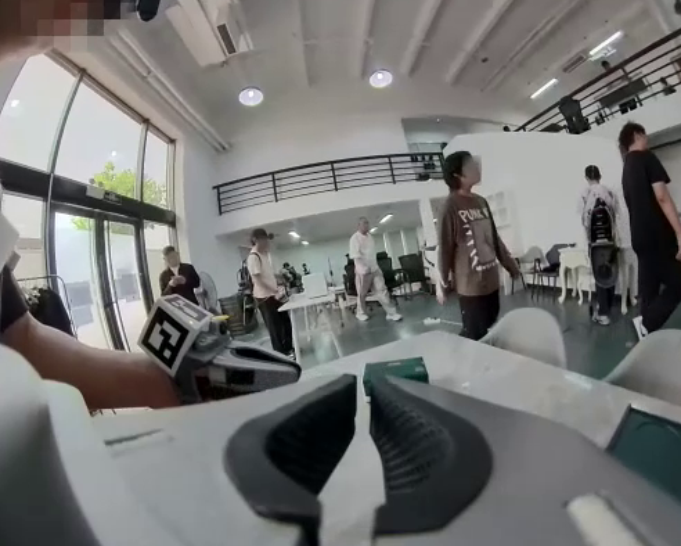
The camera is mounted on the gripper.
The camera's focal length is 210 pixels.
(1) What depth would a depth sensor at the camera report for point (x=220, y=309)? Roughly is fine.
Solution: 4.3 metres.
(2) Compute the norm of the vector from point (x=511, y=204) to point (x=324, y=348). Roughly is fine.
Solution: About 4.1 metres, straight-line.
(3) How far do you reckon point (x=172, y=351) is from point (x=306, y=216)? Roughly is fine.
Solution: My estimate is 5.2 metres.
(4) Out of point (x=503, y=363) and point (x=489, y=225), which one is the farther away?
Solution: I think point (x=489, y=225).
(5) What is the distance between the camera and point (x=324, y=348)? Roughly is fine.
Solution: I'd say 2.7 metres.
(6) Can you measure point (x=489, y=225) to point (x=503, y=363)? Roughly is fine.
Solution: 1.1 metres or so.
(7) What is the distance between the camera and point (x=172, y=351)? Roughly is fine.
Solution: Its depth is about 0.2 metres.
